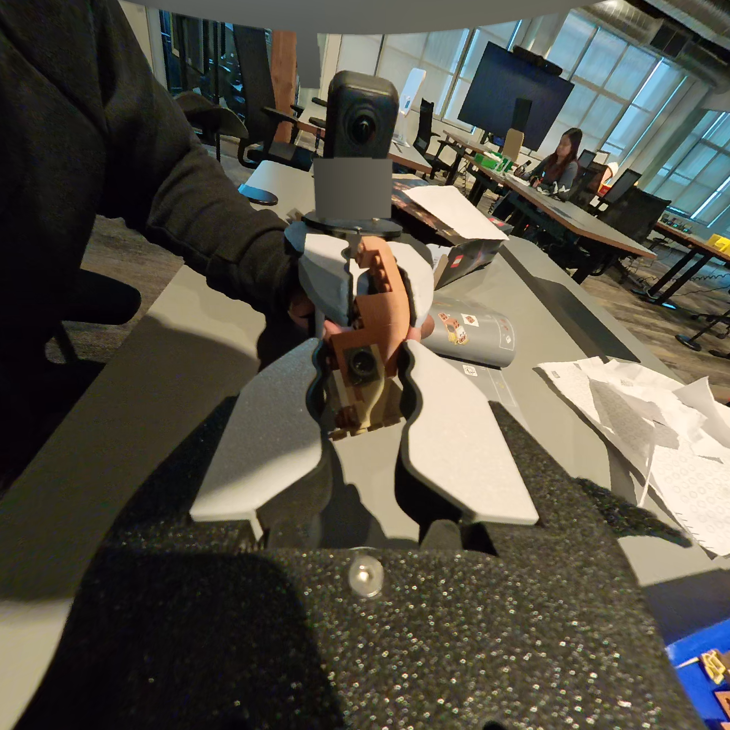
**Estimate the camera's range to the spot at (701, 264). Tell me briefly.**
About 3.49 m from the camera.

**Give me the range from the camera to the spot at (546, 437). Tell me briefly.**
About 0.31 m.

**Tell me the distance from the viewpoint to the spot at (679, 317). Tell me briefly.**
3.81 m.

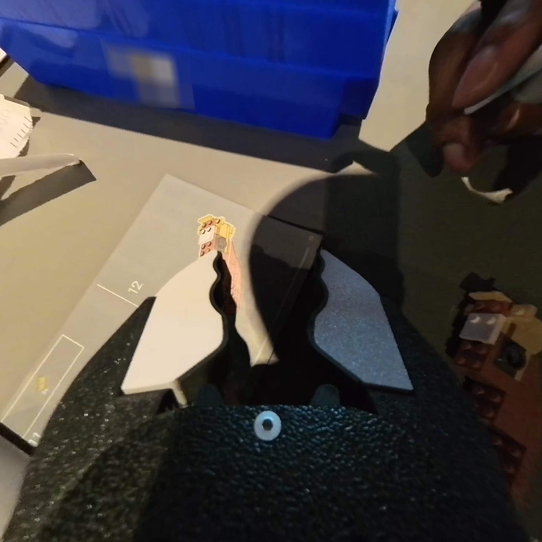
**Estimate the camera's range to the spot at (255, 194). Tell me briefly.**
About 0.17 m from the camera.

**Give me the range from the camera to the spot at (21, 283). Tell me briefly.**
About 0.16 m.

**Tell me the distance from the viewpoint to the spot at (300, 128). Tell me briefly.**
0.17 m.

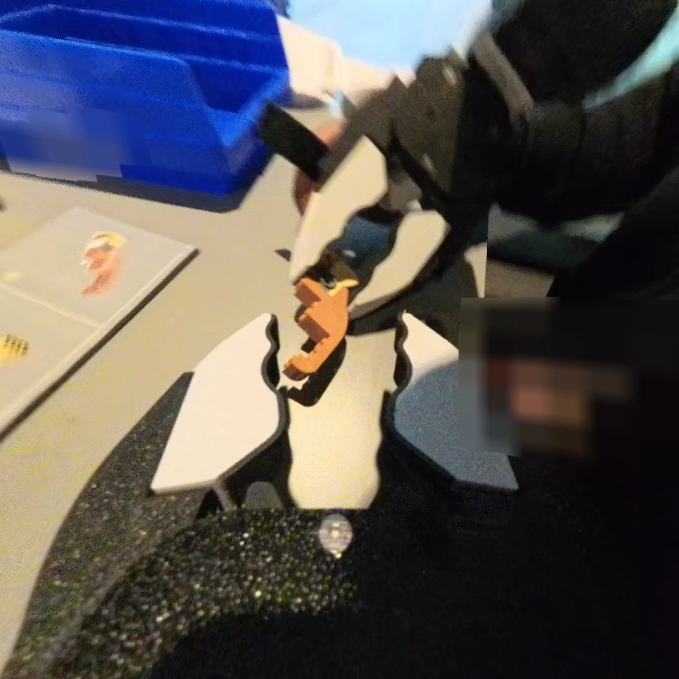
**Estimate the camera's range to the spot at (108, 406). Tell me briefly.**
About 0.16 m from the camera.

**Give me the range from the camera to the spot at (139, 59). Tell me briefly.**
About 0.20 m.

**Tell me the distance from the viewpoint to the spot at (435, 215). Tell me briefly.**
0.17 m.

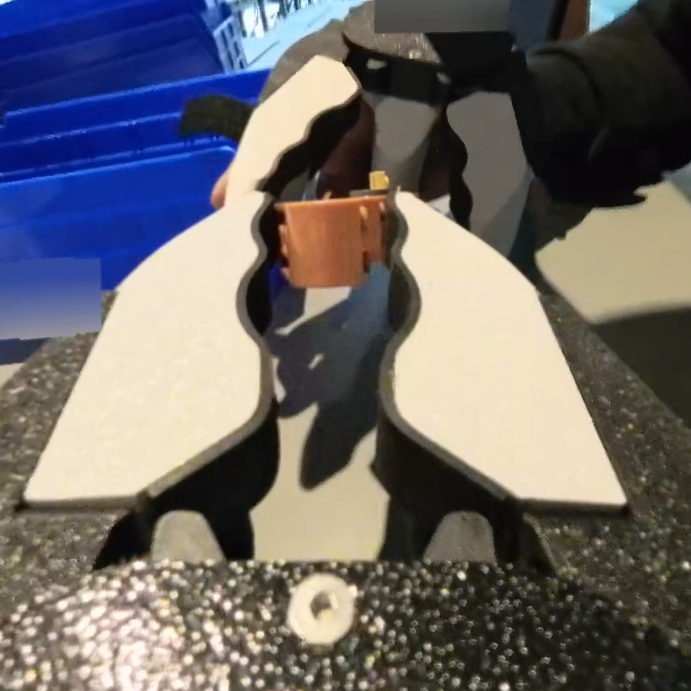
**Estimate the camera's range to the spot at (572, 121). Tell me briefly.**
About 0.33 m from the camera.

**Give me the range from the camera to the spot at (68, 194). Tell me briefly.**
About 0.27 m.

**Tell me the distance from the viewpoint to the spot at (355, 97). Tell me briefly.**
0.19 m.

